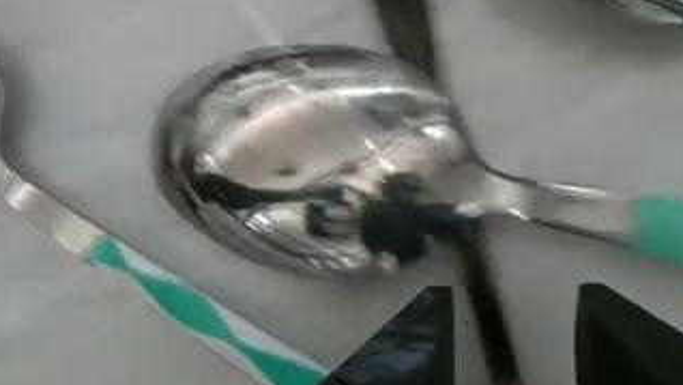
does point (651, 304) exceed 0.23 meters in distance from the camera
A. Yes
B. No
B.
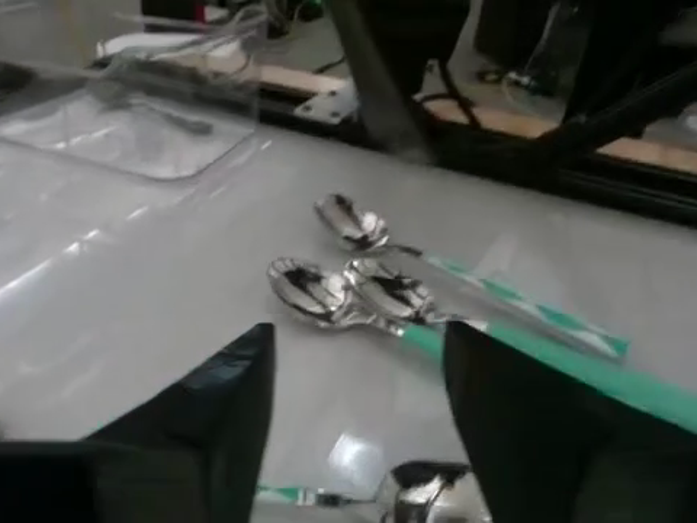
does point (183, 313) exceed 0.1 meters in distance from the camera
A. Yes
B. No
A.
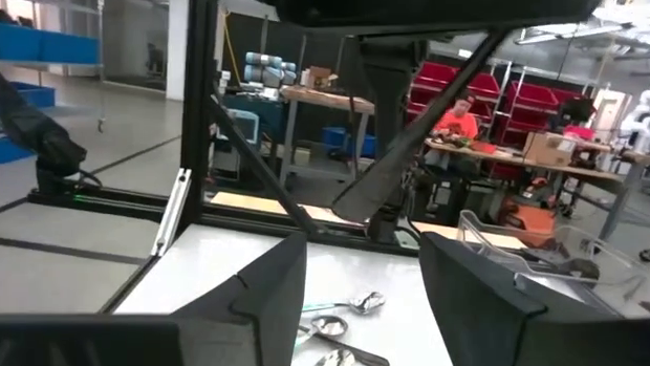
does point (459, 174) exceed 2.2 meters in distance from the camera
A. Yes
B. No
A.
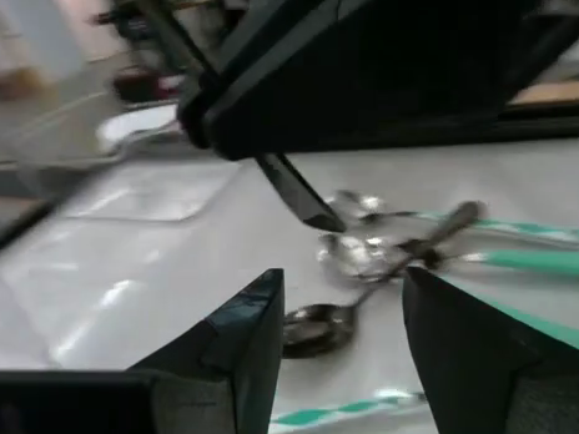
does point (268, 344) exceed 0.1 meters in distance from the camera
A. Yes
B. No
B.
